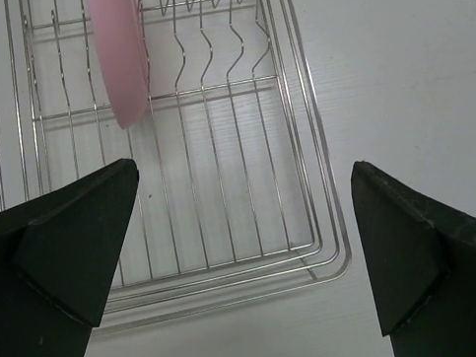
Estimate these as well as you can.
I need the distance between the fingertips and the pink plate at (121, 52).

~175mm

